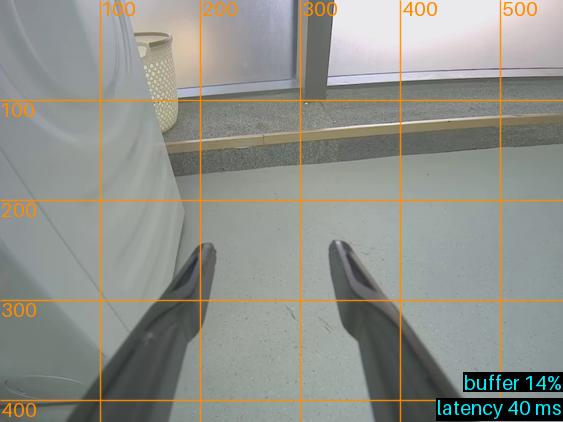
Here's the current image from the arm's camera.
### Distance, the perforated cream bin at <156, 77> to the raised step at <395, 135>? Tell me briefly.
That's roughly 79.6 cm.

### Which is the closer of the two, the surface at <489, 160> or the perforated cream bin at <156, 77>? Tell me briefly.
The perforated cream bin at <156, 77> is closer.

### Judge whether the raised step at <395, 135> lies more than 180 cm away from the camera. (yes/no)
no

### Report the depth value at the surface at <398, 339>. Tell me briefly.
Roughly 7.2 cm from the viewpoint.

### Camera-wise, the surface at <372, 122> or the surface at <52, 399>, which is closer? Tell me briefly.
It looks like the surface at <52, 399> is nearer.

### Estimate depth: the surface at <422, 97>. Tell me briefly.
Maybe 116.1 cm.

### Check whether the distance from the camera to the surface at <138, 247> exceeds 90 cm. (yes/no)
no

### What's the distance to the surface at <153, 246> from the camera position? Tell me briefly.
53.3 cm, roughly.

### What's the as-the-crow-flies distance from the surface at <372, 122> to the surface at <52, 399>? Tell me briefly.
I get 105.9 cm.

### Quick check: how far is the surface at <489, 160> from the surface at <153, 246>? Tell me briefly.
~114.9 cm

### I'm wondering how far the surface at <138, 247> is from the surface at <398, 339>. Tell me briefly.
I'd say 48.2 cm.

